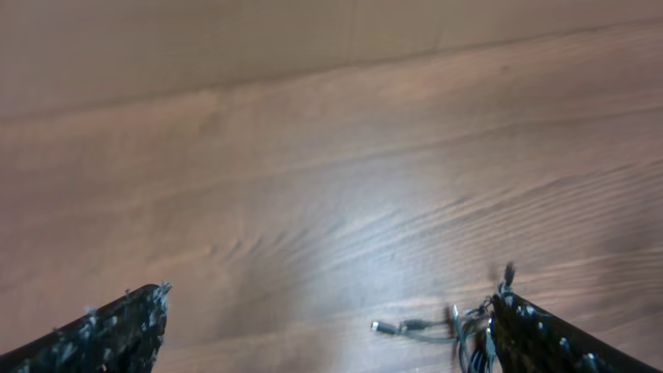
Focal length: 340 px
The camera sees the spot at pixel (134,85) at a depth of fifty-one centimetres.
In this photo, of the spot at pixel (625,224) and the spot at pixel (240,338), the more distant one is the spot at pixel (625,224).
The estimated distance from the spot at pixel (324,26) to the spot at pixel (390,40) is twelve centimetres.
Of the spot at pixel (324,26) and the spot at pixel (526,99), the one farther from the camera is the spot at pixel (526,99).
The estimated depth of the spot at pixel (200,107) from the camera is fifty-three centimetres.
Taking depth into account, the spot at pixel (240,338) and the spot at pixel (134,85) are forty centimetres apart.
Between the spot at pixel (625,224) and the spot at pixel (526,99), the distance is twenty-three centimetres.
